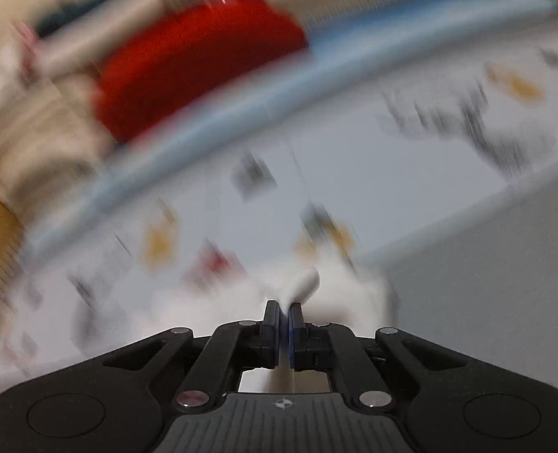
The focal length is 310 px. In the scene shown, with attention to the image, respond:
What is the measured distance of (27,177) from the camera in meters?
0.740

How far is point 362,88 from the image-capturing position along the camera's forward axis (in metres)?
0.505

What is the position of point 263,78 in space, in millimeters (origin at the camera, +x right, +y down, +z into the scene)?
(-38, -364, 699)

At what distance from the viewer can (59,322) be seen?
0.443 metres

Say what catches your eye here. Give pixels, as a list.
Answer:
- white garment (306, 285)

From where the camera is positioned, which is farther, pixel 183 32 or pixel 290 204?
pixel 183 32

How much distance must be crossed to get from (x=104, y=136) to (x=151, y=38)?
0.309 metres

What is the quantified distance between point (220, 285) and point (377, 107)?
0.350 m

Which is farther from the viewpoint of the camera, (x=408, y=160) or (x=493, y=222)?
(x=408, y=160)

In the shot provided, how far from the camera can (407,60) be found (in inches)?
20.50

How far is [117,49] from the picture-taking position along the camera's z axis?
2.247ft

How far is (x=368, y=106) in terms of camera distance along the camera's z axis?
457 millimetres

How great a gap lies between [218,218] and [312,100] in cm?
29.9

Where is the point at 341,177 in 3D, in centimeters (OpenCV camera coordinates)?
(7.6, -6.0, 37.1)

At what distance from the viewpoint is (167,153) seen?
25.28 inches

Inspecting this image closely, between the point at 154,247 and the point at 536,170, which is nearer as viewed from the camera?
the point at 536,170

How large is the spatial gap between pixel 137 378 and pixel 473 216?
0.962ft

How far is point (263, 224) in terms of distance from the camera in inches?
14.75
